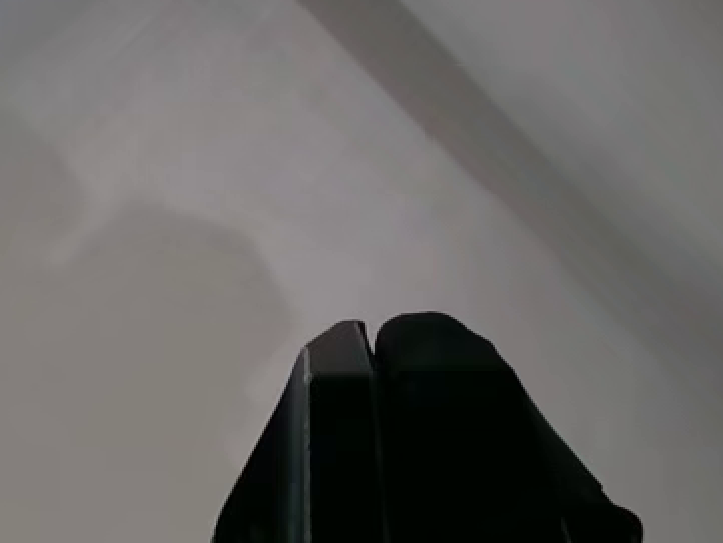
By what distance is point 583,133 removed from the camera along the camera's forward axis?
0.80m

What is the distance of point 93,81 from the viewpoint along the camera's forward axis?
0.59 meters

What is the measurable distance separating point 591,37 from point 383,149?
282 mm

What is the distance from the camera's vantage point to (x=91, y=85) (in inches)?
23.19

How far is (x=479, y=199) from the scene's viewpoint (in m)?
0.73

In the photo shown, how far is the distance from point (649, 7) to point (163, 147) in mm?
539

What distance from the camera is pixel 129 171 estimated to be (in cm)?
59.1

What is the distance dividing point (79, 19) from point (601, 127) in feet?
1.66

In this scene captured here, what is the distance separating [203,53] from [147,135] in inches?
3.21

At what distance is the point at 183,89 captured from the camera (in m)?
0.61

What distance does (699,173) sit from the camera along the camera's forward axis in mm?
846

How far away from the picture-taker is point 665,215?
82.7 centimetres

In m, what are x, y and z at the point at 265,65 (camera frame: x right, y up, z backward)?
(-0.079, 0.167, -0.641)

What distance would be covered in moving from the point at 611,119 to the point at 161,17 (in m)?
0.46

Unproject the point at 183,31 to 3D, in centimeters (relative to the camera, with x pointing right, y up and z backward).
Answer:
(-14.1, 19.0, -61.8)

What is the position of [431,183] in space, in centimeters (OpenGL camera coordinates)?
(6.0, 7.7, -70.7)

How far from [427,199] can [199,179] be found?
20.4 cm

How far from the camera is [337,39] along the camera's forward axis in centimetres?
67.9
